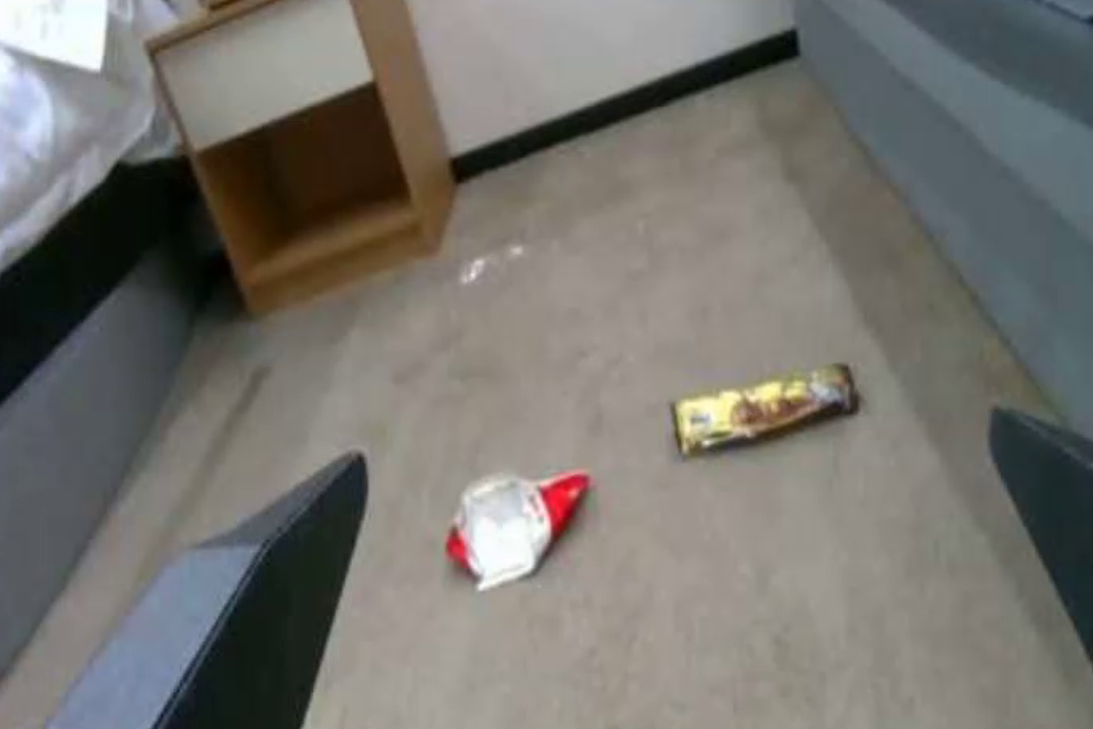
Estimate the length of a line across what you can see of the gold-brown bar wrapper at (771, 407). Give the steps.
Real size ≈ 19.9 cm
Endpoints: (674, 430), (854, 388)
Apparent size = √((854 - 674)² + (430 - 388)²) = 185 px
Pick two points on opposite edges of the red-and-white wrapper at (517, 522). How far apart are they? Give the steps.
Real size ≈ 10.0 cm
Endpoints: (468, 489), (550, 544)
Apparent size = √((550 - 468)² + (544 - 489)²) = 99 px
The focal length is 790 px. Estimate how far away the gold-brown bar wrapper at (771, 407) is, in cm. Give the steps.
Depth = focal length · real size / apparent size = 790 · 19.9 / 185 = 85.0 cm
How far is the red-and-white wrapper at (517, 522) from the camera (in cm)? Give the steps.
Depth = focal length · real size / apparent size = 790 · 10.0 / 99 = 79.8 cm
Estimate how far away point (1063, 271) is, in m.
0.666
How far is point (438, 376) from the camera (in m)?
1.190
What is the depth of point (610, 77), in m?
1.788
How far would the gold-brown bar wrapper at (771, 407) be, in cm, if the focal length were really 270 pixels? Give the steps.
Depth = focal length · real size / apparent size = 270 · 19.9 / 185 = 29.0 cm
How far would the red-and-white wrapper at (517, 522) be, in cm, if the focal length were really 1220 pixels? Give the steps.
Depth = focal length · real size / apparent size = 1220 · 10.0 / 99 = 123.2 cm
